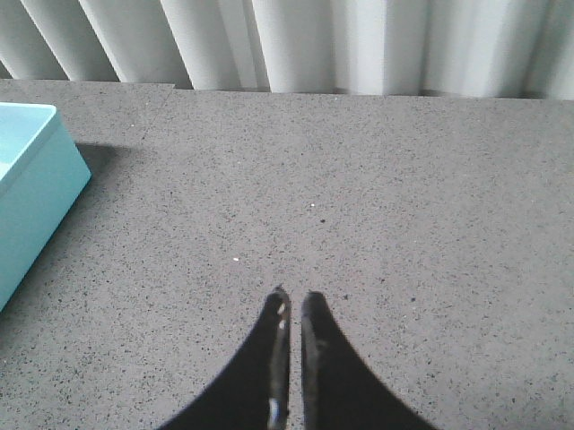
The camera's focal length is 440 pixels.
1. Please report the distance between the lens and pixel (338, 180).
It's roughly 50.1 centimeters from the lens.
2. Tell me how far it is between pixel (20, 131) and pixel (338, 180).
They're about 39.3 centimeters apart.
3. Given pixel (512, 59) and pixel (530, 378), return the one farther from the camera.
Pixel (512, 59) sits farther back.
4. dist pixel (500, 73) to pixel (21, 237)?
Around 57.0 centimeters, point to point.
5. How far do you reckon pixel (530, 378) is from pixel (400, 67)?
~38.5 centimeters
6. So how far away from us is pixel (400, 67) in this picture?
Around 56.5 centimeters.
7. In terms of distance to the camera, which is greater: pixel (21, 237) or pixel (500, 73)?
Pixel (500, 73) is further away.
